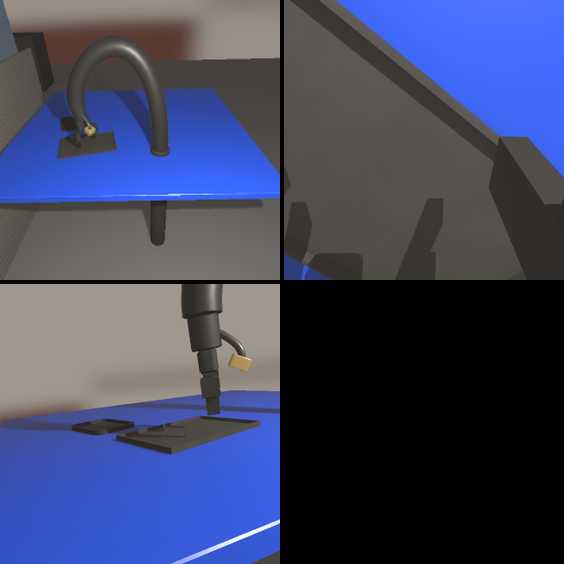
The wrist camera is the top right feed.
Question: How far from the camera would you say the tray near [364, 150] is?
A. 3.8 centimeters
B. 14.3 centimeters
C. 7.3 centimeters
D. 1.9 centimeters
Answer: B.

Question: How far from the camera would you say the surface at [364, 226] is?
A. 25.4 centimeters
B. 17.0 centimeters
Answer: B.

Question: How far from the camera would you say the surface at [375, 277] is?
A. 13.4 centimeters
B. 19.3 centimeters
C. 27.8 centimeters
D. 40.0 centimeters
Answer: B.

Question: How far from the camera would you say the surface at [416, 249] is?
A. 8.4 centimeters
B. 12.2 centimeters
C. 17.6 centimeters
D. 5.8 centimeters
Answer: C.

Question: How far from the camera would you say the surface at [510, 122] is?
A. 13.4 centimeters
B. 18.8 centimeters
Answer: A.

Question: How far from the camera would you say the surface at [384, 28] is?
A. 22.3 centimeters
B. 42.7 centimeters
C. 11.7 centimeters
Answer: C.

